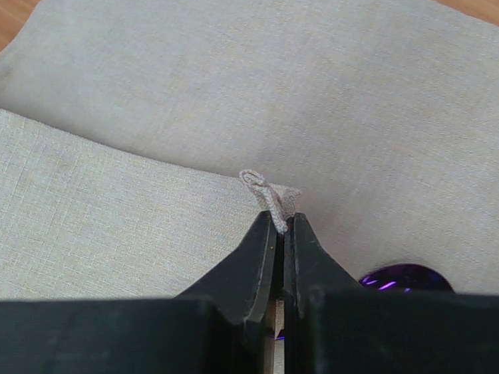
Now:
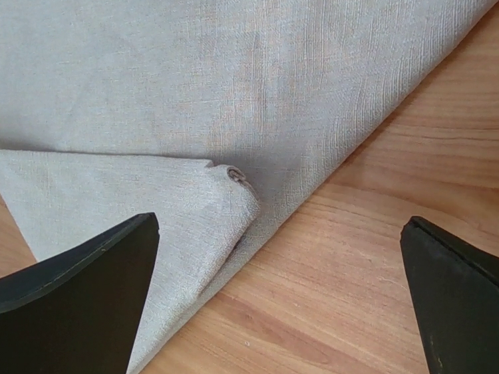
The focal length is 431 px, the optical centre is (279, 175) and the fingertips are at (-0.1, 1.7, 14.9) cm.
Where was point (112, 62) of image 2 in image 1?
[302, 74]
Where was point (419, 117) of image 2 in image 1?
out of view
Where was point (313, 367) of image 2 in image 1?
out of view
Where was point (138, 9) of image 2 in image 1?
[378, 51]
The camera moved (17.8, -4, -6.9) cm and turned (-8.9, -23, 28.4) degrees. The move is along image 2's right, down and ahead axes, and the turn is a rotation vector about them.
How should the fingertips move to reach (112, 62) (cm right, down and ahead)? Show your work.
Same point in image 1: (302, 74)
Lens distortion: small
Without the rotation = (302, 74) rotated by (8.9, 23, -28.4) degrees = (409, -55)
Disparity in x = 409 - 112 = 297 px
Pixels from centre = 409 - 279 = 130 px
Depth = (focal length × move right - pixels from centre × move ahead) / disparity = (431 × 17.8 - 130 × (-6.9)) / 297 = (7671.8 - (-897)) / 297 = 8568.8 / 297 = 28.9 cm
Right of the camera = (x - centre x) × depth / focal length = (112 - 279) × 28.9 / 431 = -11.2 cm
Down from the camera = (y - centre y) × depth / focal length = (62 - 175) × 28.9 / 431 = -7.6 cm
Offset = (right, down, depth) - fingertips = (-11.2, -7.6, 28.9) - (-0.1, 1.7, 14.9) = (-11.1, -9.3, 14.0) cm
Between the fingers? no
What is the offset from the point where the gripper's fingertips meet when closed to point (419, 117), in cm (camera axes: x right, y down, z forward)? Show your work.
Same point in image 1: out of view, so can't triangulate
Depth by eye ≈ 17.7 cm
Right of the camera = (x - centre x) × depth / focal length = (419 - 279) × 17.7 / 431 = 5.7 cm
Down from the camera = (y - centre y) × depth / focal length = (117 - 175) × 17.7 / 431 = -2.4 cm
Offset = (right, down, depth) - fingertips = (5.7, -2.4, 17.7) - (-0.1, 1.7, 14.9) = (5.8, -4.1, 2.8) cm
Between the fingers? no
